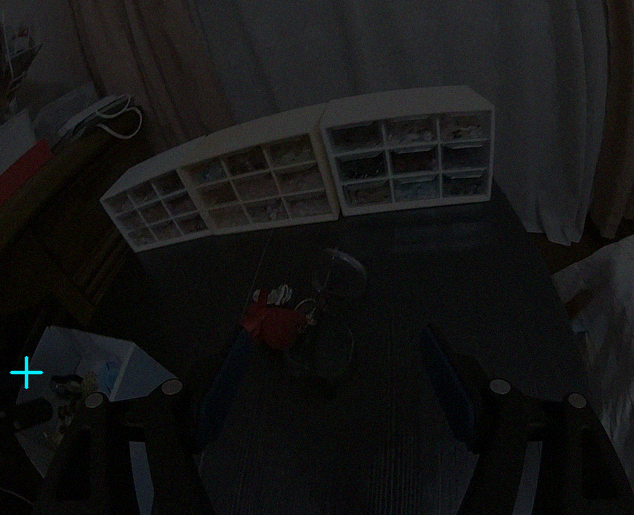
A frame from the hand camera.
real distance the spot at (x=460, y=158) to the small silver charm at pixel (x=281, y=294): 23.3cm
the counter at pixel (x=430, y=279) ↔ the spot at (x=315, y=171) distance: 16.6cm
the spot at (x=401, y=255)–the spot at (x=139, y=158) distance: 66.1cm
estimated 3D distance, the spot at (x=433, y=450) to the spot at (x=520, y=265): 18.1cm
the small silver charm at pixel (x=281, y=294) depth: 26.3cm
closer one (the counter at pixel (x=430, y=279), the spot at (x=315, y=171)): the counter at pixel (x=430, y=279)
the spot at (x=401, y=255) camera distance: 27.6cm
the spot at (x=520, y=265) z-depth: 22.3cm
